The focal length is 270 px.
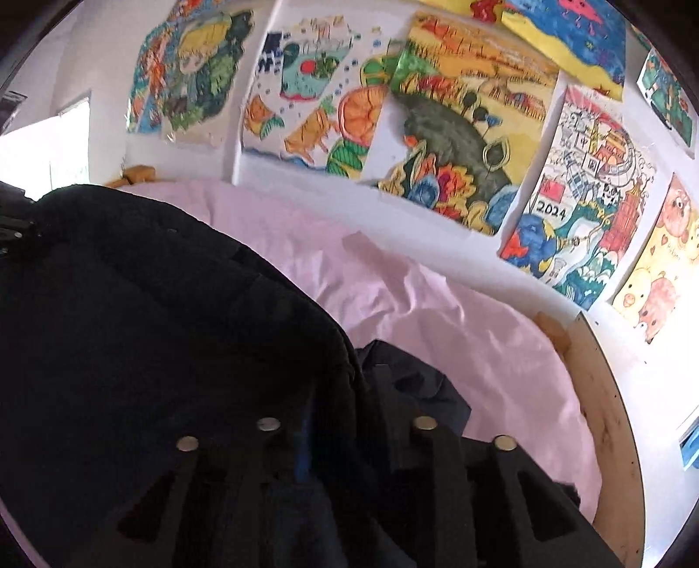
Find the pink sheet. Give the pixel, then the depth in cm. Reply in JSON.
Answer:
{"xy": [437, 306], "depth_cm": 34.6}

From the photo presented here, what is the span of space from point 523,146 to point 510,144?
0.91 inches

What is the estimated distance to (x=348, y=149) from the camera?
396 mm

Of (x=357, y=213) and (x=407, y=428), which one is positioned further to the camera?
(x=357, y=213)

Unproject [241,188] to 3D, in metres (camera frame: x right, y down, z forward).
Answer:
(-0.194, -0.211, 0.435)

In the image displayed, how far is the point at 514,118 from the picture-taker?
277mm

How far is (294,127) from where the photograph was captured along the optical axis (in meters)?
0.391

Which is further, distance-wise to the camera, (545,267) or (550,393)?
(545,267)

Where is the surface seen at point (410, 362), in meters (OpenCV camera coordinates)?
(0.056, 0.052, 0.226)

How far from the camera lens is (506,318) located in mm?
325

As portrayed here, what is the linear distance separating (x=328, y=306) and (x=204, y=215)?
230 mm

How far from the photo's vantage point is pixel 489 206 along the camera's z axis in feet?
1.231

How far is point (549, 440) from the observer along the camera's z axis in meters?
0.184

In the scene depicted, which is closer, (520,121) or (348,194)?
(520,121)

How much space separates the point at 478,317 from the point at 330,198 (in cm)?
31.9

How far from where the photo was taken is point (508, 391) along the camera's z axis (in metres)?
0.237

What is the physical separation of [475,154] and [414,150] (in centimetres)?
9.9

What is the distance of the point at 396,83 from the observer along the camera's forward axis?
309 mm
